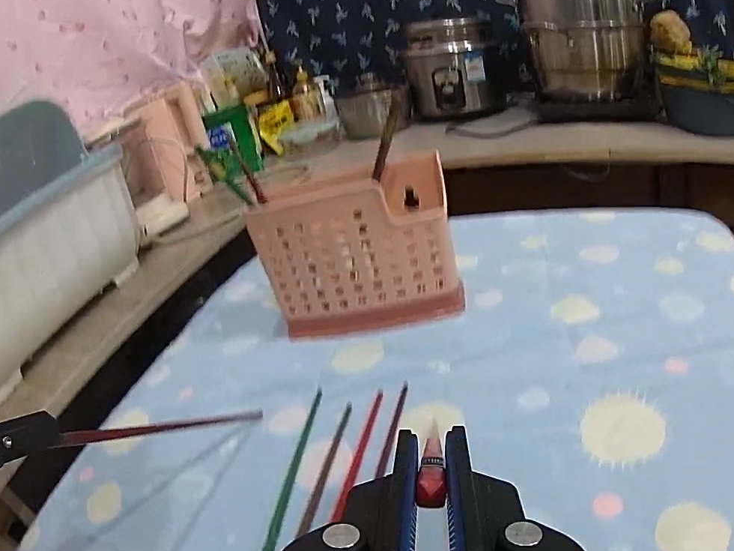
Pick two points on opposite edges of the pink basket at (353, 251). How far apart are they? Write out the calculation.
Actual span ≈ 15.6 cm
Edges: (339, 173), (371, 329)
Span in pixels = √((371 − 339)² + (329 − 173)²) = 159 px
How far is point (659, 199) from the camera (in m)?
0.85
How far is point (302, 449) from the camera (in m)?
0.34
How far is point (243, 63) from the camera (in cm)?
116.8
